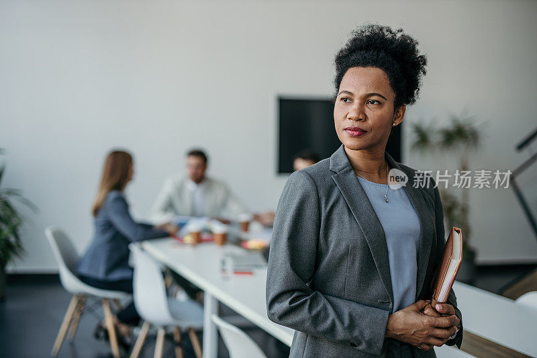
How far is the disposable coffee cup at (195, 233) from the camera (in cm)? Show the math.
Edges: (194, 224), (194, 244)
Physical size ~ 13.6 cm
Apparent size = 244 - 224 = 20 px
Focal length ~ 480 px
Depth = focal length * physical size / apparent size = 480 * 13.6 / 20 = 326.4 cm
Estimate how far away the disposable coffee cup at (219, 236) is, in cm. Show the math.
Edges: (219, 223), (219, 245)
Physical size ~ 14.7 cm
Apparent size = 245 - 223 = 22 px
Depth = focal length * physical size / apparent size = 480 * 14.7 / 22 = 320.7 cm
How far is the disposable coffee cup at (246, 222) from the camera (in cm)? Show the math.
Edges: (245, 213), (245, 232)
Physical size ~ 14.9 cm
Apparent size = 232 - 213 = 19 px
Depth = focal length * physical size / apparent size = 480 * 14.9 / 19 = 376.4 cm
